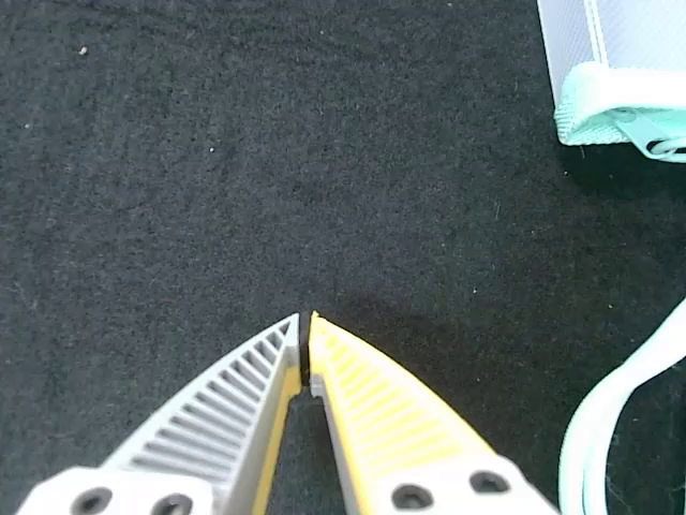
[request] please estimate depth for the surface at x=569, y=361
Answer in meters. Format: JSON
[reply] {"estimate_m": 0.181}
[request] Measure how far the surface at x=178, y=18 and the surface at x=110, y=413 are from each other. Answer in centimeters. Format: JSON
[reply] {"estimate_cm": 16.2}
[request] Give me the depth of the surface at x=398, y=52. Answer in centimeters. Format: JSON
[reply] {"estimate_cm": 20.8}
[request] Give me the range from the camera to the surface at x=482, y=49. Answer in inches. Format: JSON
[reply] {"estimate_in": 8.2}
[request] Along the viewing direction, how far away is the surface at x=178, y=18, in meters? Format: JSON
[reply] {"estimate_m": 0.208}
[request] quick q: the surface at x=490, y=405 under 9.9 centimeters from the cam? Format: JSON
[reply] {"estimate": false}
